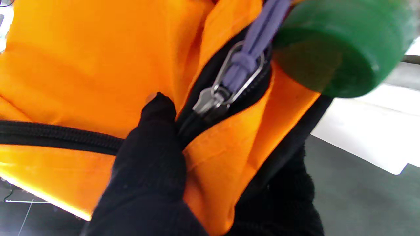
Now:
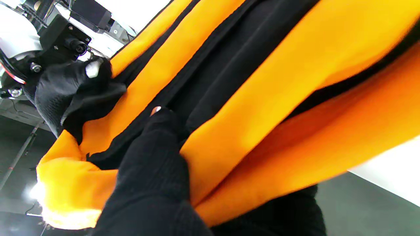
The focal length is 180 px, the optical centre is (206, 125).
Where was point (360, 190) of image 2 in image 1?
[325, 153]
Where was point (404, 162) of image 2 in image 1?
[364, 126]
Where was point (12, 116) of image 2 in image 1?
out of view
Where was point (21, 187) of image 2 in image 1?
out of view
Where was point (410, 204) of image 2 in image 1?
[366, 162]
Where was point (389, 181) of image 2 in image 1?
[351, 143]
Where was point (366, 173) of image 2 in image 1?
[331, 137]
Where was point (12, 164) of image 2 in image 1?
out of view
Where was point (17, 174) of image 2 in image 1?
out of view
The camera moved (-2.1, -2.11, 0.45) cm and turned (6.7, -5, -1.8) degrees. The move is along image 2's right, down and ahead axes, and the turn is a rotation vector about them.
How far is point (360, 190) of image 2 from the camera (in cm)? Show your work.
Same point in image 1: (325, 153)
Lens distortion: small
Corrected for the turn = (325, 153) rotated by (-6.7, 5, 1.8) degrees = (351, 182)
Shift in x = 351 - 360 = -9 px, too small to triangulate
Estimated depth: about 45.2 cm
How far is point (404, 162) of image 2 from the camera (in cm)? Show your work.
Same point in image 1: (364, 126)
Lens distortion: too large to triangulate
Estimated depth: about 41.8 cm
